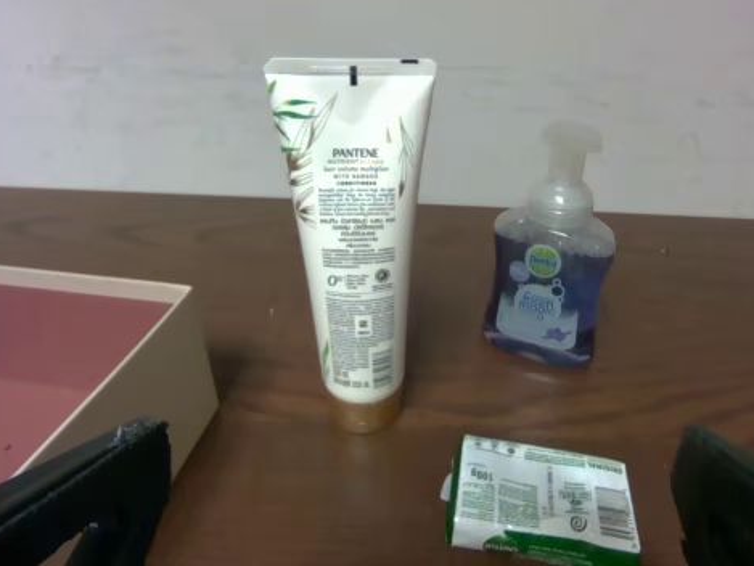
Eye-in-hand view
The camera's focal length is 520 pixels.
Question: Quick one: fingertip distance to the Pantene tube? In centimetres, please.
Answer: 17.1 centimetres

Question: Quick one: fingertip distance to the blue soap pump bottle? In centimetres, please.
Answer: 25.5 centimetres

